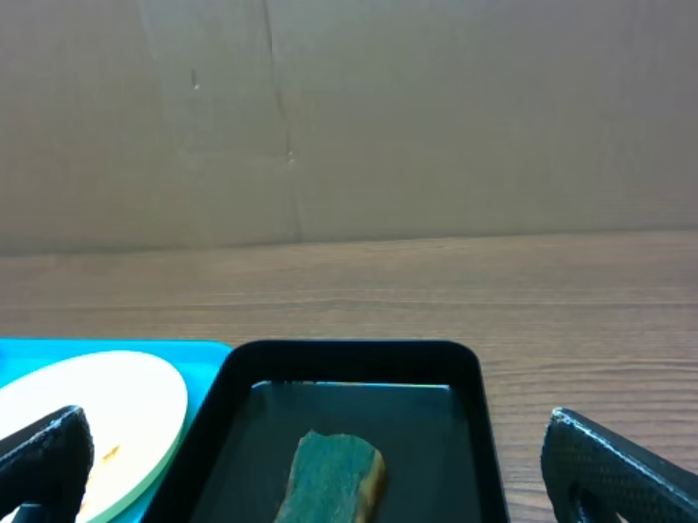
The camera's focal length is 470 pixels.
> how much further forward from fingertips to the tray located at <391, 392>
Answer in a sentence.
The remaining forward travel before the fingers are even with the tray located at <391, 392> is 21.5 cm.
> Left or right of the claw is the tray located at <391, 392>? Answer in a sentence.
To center on the tray located at <391, 392>, the arm must translate right.
